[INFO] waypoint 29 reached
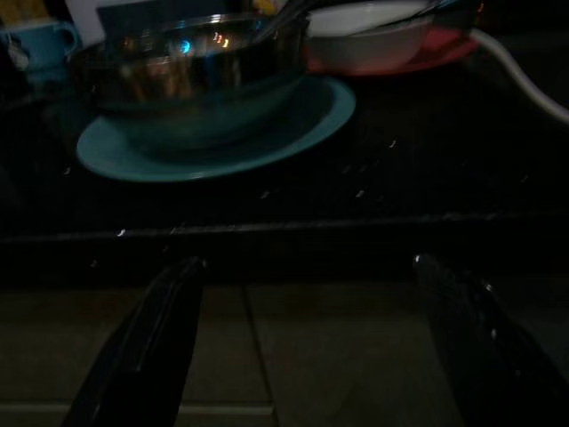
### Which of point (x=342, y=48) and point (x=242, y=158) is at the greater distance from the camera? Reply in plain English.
In this photo, of point (x=342, y=48) and point (x=242, y=158), the more distant one is point (x=342, y=48).

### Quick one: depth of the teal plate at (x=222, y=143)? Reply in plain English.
The teal plate at (x=222, y=143) is at a depth of 0.254m.

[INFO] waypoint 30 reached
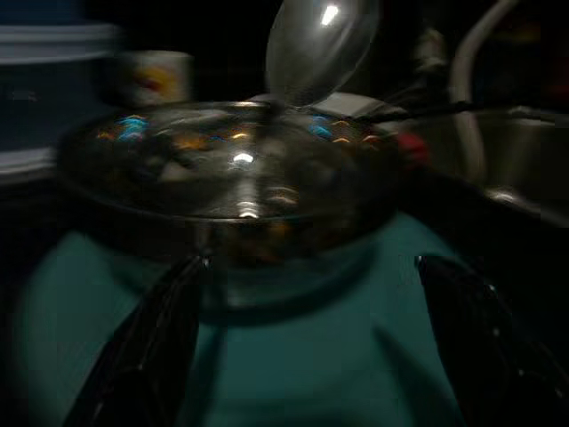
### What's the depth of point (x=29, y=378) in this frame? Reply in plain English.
From the lens, point (x=29, y=378) is about 0.135m away.

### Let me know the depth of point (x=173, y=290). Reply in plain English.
The z-distance from the camera to point (x=173, y=290) is 0.087m.

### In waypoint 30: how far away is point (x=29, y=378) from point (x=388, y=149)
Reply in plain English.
From point (x=388, y=149) to point (x=29, y=378) it is 0.189m.

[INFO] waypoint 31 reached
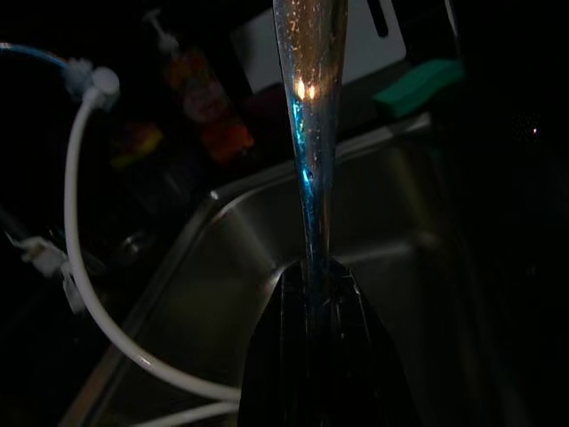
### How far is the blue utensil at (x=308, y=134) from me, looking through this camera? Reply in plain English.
The camera's distance to the blue utensil at (x=308, y=134) comes out to 0.075m.

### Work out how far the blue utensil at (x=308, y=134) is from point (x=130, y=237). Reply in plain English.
The distance of the blue utensil at (x=308, y=134) from point (x=130, y=237) is about 0.542m.

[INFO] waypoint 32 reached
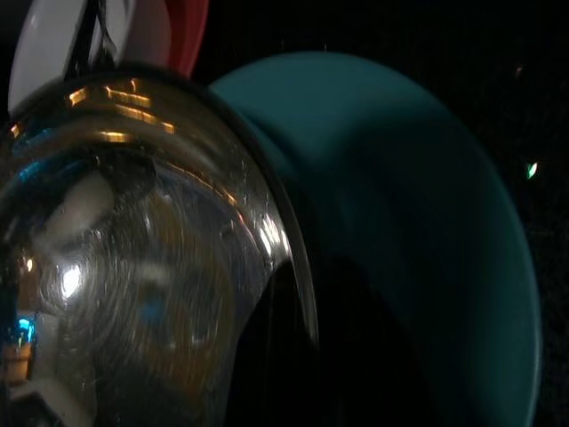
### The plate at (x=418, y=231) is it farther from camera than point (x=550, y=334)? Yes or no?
yes

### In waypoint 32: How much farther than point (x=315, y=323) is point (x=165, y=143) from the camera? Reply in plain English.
Relative to point (x=315, y=323), point (x=165, y=143) is further back by 0.053m.

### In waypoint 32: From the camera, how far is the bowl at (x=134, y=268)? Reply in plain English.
The distance from the camera to the bowl at (x=134, y=268) is 0.138m.

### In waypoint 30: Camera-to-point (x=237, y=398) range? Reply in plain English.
Point (x=237, y=398) lies at roughly 0.129m from the camera.

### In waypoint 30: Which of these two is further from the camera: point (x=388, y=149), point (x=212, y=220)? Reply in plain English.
Given point (x=388, y=149) and point (x=212, y=220), the farther one from the lens is point (x=388, y=149).

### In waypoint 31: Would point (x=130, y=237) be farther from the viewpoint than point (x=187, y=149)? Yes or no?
no

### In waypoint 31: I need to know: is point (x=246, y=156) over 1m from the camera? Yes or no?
no

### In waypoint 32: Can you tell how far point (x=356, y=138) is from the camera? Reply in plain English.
In camera coordinates, point (x=356, y=138) has a depth of 0.144m.

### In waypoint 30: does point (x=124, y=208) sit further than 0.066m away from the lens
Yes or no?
yes

